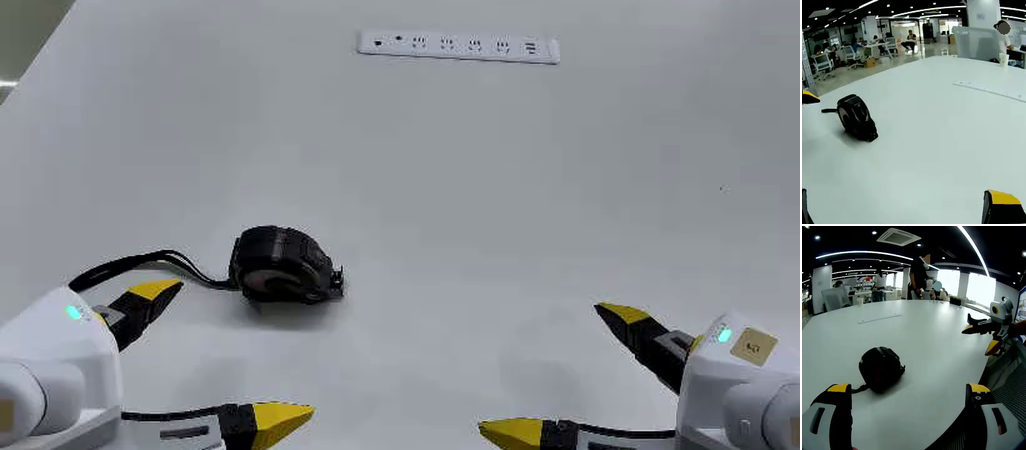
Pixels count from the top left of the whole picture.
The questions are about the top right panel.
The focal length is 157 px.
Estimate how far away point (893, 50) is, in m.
5.084
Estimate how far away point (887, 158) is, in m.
0.266
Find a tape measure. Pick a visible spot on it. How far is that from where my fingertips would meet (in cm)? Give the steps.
Where the fingertips would meet: pixel (900, 186), depth ≈ 12.5 cm
Tape measure: pixel (856, 116), depth ≈ 30.3 cm
Ahead = object depth - fingertip depth = 30.3 - 12.5 = 17.8 cm
Right of the fingertips ≈ -8.3 cm
Down from the fingertips ≈ -5.9 cm
Distance = √(ahead² + right² + down²) = √(17.8² + (-8.3)² + (-5.9)²) = 20.5 cm
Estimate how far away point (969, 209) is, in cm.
15.9
